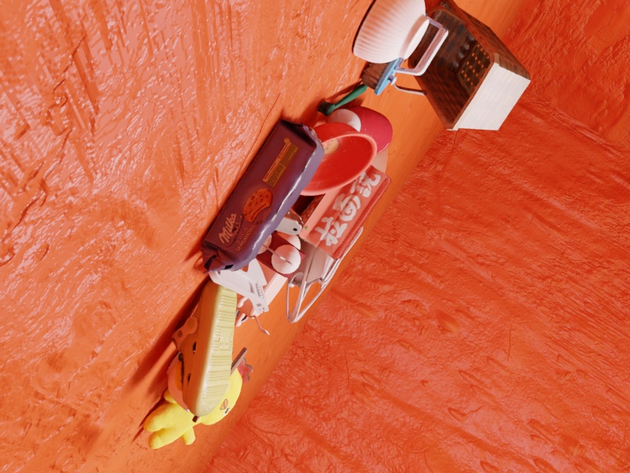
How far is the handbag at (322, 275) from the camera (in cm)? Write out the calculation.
Edges: (360, 227), (298, 321)
Physical size across the line of sight: about 21.3 cm
Apparent size = sqrt((360 - 298)^2 + (321 - 227)^2) = 113 px
Focal length: about 720 px
Depth = focal length * physical size / apparent size = 720 * 21.3 / 113 = 135.7 cm
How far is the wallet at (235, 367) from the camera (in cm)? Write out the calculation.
Edges: (246, 348), (196, 420)
Physical size across the line of sight: about 14.0 cm
Apparent size = sqrt((246 - 196)^2 + (420 - 348)^2) = 88 px
Depth = focal length * physical size / apparent size = 720 * 14.0 / 88 = 114.5 cm
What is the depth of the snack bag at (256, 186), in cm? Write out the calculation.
Edges: (308, 127), (215, 270)
Physical size across the line of sight: about 20.4 cm
Apparent size = sqrt((308 - 215)^2 + (270 - 127)^2) = 171 px
Depth = focal length * physical size / apparent size = 720 * 20.4 / 171 = 85.9 cm
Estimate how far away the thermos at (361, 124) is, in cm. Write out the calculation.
Edges: (335, 109), (390, 142)
Physical size across the line of sight: about 9.8 cm
Apparent size = sqrt((390 - 335)^2 + (142 - 109)^2) = 64 px
Depth = focal length * physical size / apparent size = 720 * 9.8 / 64 = 110.3 cm
